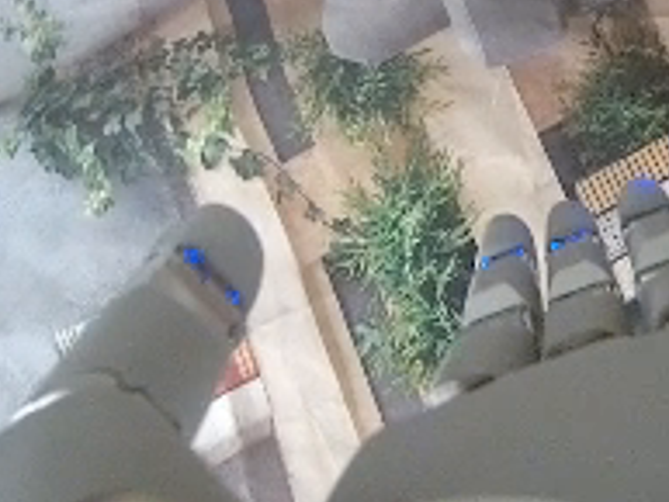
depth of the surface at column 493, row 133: 56cm
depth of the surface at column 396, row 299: 59cm
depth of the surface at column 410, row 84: 59cm
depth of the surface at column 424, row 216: 58cm
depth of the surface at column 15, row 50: 78cm
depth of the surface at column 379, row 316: 60cm
